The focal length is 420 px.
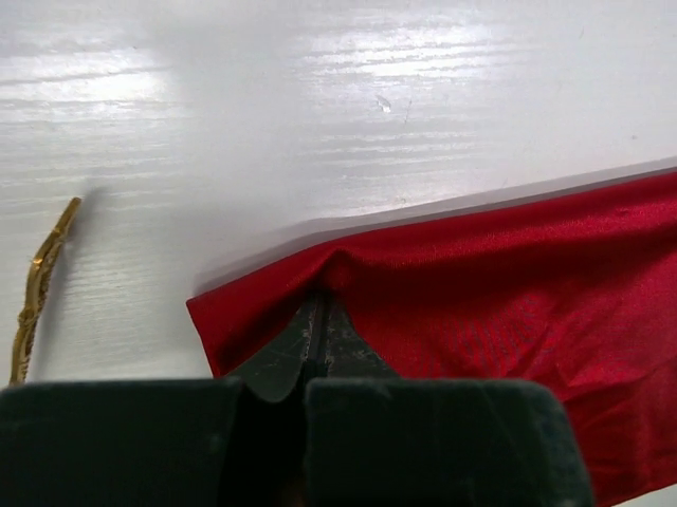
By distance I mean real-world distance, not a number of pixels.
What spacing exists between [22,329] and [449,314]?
0.15 meters

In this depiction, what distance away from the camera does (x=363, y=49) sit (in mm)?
126

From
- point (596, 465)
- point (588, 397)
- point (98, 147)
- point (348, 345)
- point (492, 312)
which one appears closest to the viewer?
point (348, 345)

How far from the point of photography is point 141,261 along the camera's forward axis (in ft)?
0.44

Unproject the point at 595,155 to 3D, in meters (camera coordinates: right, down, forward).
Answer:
(0.102, -0.042, 0.165)

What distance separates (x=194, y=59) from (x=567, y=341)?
0.615 ft

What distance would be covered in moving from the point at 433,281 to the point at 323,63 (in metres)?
0.09

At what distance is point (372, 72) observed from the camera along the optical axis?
5.12 inches

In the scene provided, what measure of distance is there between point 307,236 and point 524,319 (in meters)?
0.10

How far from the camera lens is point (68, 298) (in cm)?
13.2

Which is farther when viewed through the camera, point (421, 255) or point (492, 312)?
point (492, 312)

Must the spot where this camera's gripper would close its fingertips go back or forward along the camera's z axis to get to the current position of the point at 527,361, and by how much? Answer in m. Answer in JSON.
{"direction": "forward", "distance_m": 0.034}

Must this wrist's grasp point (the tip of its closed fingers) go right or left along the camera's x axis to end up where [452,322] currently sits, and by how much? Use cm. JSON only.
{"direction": "right", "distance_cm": 5.2}

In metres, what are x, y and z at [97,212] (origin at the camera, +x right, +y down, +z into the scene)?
(-0.074, -0.014, 0.125)

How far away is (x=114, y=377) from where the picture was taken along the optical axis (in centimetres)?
14.7

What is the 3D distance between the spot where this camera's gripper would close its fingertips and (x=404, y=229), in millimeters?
40

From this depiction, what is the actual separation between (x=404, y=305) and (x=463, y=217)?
41 millimetres

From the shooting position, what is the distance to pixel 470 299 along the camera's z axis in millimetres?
169

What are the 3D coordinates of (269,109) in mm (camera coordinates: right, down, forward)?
(-22, -46, 126)

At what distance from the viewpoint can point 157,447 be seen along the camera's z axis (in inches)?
1.20

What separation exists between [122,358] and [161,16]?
4.34 inches

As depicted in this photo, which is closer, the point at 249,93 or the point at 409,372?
the point at 249,93

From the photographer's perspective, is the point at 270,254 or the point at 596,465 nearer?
the point at 270,254

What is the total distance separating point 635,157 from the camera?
0.17m

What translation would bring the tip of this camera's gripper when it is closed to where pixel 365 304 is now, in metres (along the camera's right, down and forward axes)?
(0.015, 0.001, 0.009)

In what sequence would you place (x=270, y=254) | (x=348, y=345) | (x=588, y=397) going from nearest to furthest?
(x=348, y=345) → (x=270, y=254) → (x=588, y=397)

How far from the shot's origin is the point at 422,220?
15.5cm
